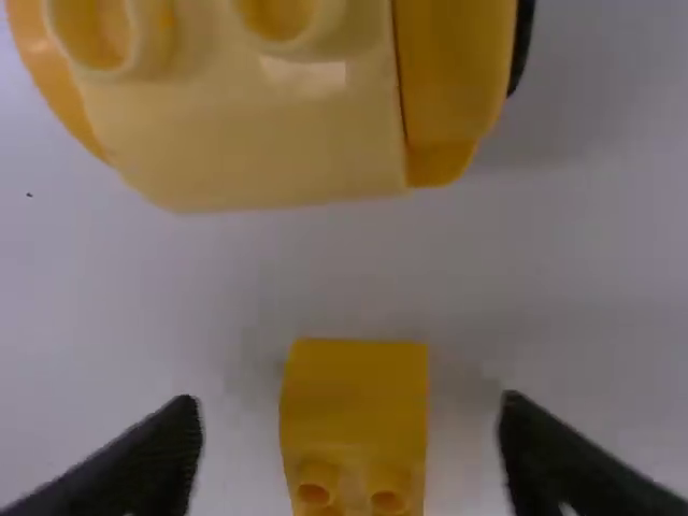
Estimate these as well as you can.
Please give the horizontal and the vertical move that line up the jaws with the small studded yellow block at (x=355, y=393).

Right 1 mm / up 13 mm

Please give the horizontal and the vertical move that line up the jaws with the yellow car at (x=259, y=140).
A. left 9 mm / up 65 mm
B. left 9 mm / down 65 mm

A.

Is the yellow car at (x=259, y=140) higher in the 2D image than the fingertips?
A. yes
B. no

A.

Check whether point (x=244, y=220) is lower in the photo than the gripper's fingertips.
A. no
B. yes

A.

